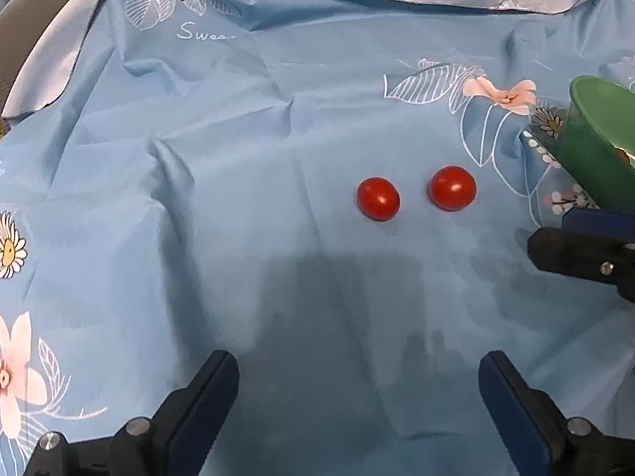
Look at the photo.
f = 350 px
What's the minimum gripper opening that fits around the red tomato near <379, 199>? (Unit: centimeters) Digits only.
2.8
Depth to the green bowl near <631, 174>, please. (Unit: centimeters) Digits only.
17.3
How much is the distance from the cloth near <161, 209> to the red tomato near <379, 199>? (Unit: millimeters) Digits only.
136
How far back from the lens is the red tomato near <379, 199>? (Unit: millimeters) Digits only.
216
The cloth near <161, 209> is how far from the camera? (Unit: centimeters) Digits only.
18.3
